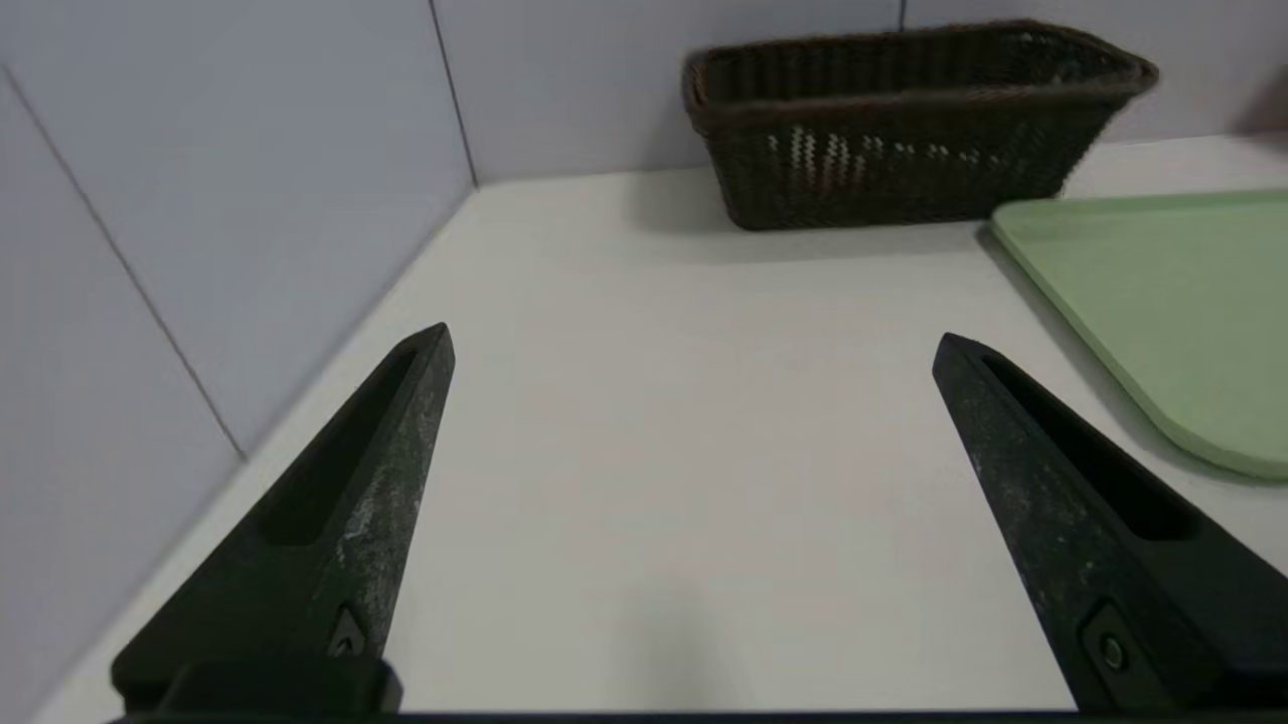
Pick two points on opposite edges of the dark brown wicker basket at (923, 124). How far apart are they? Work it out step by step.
Actual span ~ 25.3 cm
Edges: (707, 143), (1120, 109)
Span in pixels = sqrt((1120 - 707)**2 + (143 - 109)**2) = 414 px
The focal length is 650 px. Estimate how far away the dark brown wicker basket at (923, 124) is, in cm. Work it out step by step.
Distance from the camera = focal length * actual span / span in pixels = 650 * 25.3 / 414 = 39.7 cm
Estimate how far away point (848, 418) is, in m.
0.305
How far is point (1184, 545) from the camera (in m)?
0.073
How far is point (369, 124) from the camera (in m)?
0.460
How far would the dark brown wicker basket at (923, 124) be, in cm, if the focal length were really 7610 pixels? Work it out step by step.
Distance from the camera = focal length * actual span / span in pixels = 7610 * 25.3 / 414 = 465.1 cm
